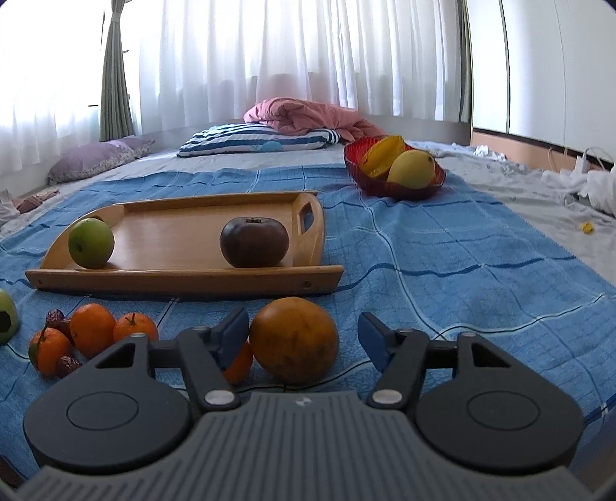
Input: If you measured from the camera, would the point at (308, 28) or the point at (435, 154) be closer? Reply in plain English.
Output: That would be the point at (435, 154).
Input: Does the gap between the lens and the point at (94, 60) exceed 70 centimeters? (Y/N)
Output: Y
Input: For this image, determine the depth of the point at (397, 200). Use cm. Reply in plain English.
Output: The point at (397, 200) sits about 51.0 centimeters away.
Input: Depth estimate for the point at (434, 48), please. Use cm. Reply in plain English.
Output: About 137.6 centimeters.
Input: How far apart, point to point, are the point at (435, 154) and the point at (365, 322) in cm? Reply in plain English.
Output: That's roughly 109.3 centimeters.
